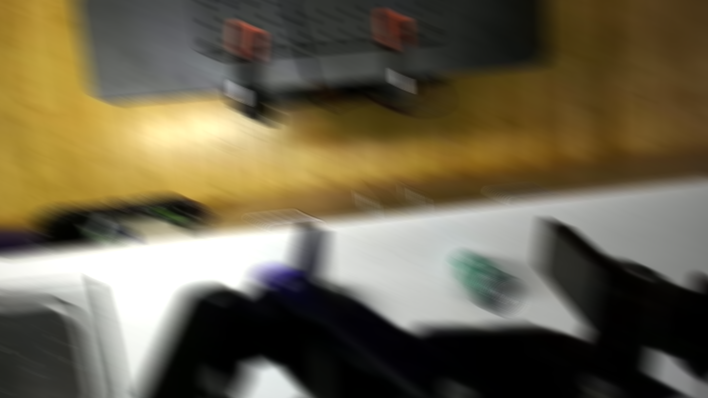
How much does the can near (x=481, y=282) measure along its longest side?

105 millimeters

